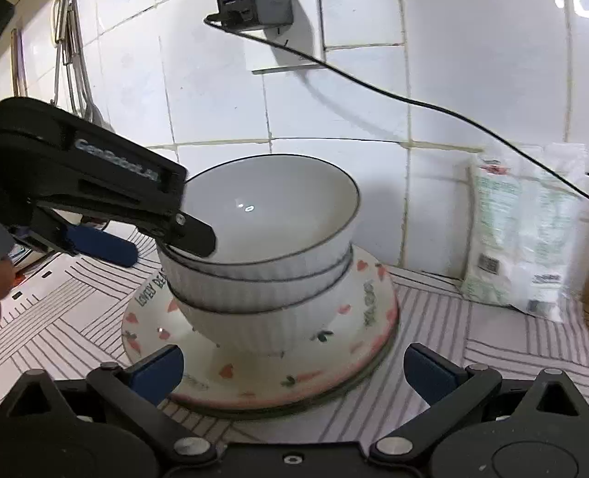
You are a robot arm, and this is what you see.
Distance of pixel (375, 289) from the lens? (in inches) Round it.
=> 10 in
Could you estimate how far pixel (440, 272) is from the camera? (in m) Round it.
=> 0.34 m
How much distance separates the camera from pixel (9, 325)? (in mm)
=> 305 mm
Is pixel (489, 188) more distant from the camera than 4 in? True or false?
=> True
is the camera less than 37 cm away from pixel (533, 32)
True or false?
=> True
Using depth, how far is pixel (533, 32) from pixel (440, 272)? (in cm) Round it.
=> 27 cm
